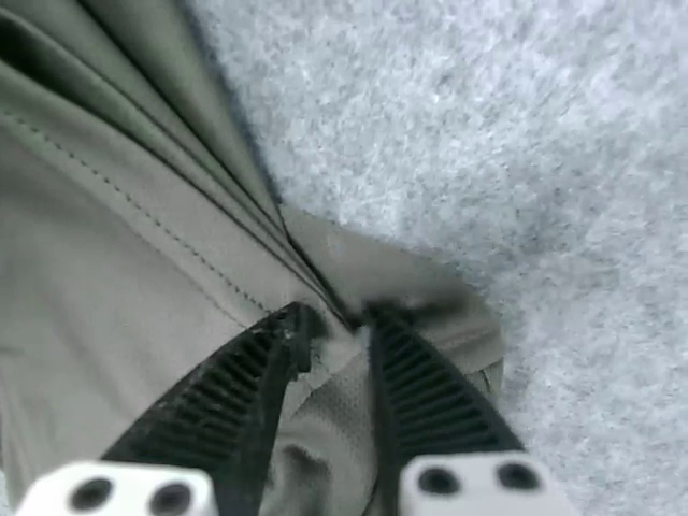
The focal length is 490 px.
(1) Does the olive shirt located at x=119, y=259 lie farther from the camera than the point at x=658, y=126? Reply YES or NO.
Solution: YES
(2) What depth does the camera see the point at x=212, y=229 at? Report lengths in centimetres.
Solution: 12.8 cm
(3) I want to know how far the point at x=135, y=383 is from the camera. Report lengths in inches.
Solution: 6.4 in
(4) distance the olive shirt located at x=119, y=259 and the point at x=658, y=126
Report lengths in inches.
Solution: 5.7 in
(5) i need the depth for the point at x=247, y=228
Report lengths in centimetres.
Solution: 12.9 cm
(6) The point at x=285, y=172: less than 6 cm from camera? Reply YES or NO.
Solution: NO
